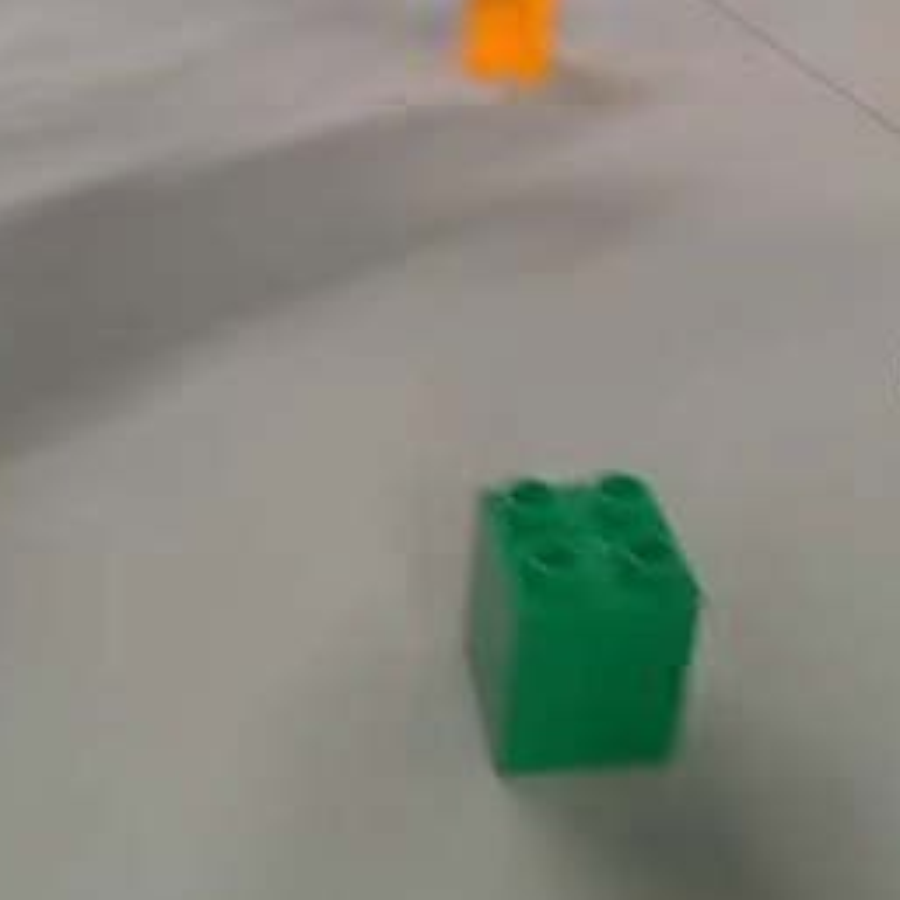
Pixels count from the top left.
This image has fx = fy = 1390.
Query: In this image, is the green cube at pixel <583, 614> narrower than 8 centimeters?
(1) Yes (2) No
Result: (1) Yes
